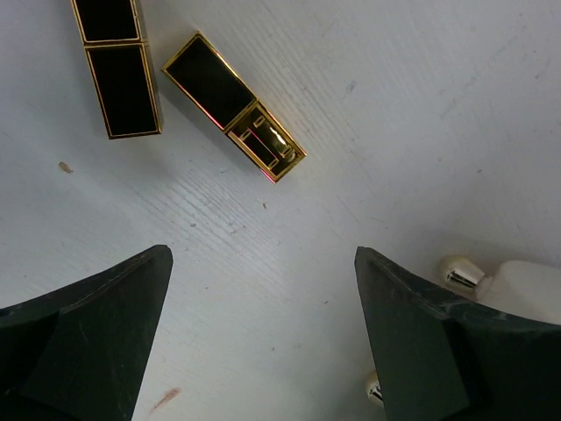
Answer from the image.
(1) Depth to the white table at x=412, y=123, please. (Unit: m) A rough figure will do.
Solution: The camera is separated from the white table at x=412, y=123 by 0.20 m.
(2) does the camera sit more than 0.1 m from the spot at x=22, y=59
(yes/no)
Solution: yes
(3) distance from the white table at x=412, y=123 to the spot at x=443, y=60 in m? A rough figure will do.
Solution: Straight-line distance, the white table at x=412, y=123 to the spot at x=443, y=60: 0.04 m.
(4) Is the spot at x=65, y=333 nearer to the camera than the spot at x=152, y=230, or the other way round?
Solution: Depth-wise, of the spot at x=152, y=230 and the spot at x=65, y=333, the nearer is the spot at x=65, y=333.
